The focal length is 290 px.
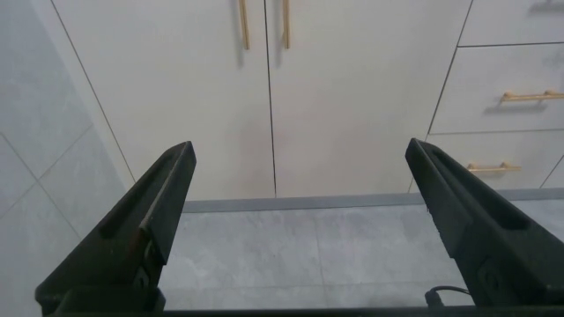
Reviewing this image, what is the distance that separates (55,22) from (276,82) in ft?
1.498

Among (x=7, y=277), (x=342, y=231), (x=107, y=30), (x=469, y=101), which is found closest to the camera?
(x=7, y=277)

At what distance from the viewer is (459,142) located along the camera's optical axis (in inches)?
31.37

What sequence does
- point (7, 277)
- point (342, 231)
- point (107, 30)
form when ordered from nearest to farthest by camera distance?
point (7, 277)
point (107, 30)
point (342, 231)

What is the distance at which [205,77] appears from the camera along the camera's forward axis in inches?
25.23

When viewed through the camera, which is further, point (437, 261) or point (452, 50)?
point (437, 261)

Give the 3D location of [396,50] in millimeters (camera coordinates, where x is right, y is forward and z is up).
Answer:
(255, 616, 247)

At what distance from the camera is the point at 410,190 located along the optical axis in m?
0.904

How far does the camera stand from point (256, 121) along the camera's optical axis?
0.722m

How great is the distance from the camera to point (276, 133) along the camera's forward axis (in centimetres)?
74.9

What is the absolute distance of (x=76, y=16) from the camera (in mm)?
548

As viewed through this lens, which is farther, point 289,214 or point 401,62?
point 289,214

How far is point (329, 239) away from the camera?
2.976ft

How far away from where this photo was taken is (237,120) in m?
0.717

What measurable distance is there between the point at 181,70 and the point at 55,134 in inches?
11.25

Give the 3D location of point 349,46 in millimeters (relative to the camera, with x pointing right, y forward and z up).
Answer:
(150, 608, 252)

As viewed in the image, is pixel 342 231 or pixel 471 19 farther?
pixel 342 231

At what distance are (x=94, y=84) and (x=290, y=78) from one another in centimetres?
44.2

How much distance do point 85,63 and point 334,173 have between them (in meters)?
0.676

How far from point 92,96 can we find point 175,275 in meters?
0.529

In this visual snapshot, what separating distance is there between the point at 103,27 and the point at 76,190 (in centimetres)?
35.4

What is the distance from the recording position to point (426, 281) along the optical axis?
0.792 metres

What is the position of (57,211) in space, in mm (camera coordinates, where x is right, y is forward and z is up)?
(-451, 572, -99)
